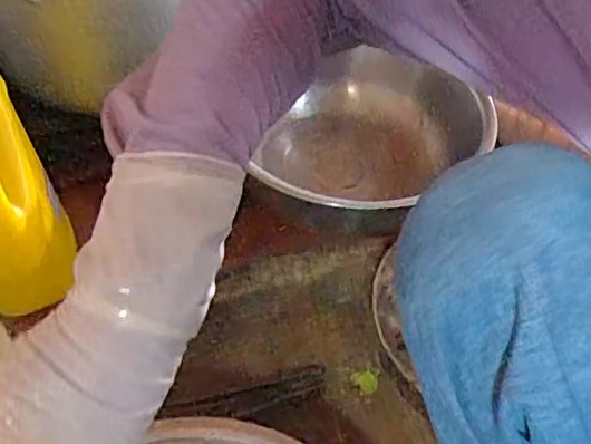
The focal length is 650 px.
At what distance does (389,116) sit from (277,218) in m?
0.229

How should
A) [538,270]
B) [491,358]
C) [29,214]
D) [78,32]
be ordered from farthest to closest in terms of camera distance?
[78,32] > [29,214] > [491,358] > [538,270]

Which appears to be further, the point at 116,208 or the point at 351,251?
the point at 351,251

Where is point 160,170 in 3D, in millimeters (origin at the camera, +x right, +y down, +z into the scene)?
(-62, -24, 303)

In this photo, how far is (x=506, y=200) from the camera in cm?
27.6

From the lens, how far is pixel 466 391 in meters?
0.314

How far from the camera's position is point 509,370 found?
274 mm

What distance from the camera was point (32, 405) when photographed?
0.291m

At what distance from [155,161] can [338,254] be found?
0.549 m

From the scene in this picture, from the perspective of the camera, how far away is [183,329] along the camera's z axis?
312 millimetres

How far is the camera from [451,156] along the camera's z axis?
0.827m

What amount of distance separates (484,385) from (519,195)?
9.2 centimetres

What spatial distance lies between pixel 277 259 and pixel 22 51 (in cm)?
41.5

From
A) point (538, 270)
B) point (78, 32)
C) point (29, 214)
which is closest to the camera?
point (538, 270)

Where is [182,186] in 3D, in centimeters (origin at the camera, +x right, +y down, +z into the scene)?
(-5.2, -1.6, 30.4)

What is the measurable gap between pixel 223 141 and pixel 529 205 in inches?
5.70

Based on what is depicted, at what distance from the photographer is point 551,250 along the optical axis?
10.39 inches

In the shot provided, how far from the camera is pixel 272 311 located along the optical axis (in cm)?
81.7

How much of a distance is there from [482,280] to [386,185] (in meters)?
0.590

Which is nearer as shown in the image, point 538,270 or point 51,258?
point 538,270

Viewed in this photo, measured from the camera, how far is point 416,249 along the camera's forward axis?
308 millimetres

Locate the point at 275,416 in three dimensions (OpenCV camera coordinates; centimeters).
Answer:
(-2.1, 21.8, 76.0)

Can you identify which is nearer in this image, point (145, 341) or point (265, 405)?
point (145, 341)
